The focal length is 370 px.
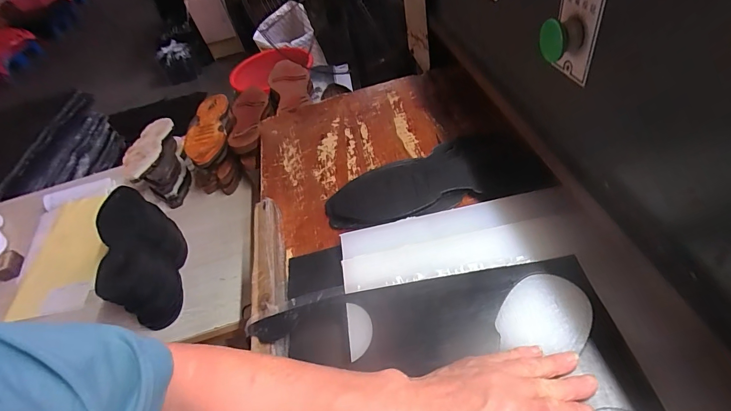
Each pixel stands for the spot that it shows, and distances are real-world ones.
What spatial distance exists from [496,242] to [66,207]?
1218mm

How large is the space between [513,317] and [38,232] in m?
1.29

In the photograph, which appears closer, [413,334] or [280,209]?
[413,334]

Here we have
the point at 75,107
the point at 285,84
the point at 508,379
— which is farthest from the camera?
the point at 75,107

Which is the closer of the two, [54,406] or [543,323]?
[54,406]

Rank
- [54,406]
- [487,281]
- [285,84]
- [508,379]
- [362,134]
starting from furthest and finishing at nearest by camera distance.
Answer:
[285,84]
[362,134]
[487,281]
[508,379]
[54,406]

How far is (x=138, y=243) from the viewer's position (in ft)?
2.38

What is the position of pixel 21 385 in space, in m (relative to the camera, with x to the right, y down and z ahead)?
(-0.211, 0.111, 0.229)

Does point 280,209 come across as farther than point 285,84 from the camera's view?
No

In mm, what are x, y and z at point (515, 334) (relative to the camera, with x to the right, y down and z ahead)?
(150, 130, 373)

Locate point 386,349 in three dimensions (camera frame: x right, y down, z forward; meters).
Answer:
(0.022, 0.150, 0.389)

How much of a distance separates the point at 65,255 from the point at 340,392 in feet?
3.65

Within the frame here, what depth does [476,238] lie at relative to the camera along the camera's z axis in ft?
1.50

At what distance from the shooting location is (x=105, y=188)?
3.608 feet

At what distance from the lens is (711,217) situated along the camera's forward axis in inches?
15.84

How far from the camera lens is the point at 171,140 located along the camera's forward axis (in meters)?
1.06

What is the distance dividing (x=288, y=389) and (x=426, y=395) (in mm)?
116

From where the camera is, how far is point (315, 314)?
17.42 inches

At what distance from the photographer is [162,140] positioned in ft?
3.37

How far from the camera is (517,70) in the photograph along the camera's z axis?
1.618 ft

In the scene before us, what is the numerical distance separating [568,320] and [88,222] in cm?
123.4

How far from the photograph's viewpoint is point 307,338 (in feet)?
1.43

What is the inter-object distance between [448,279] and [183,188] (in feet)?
2.75
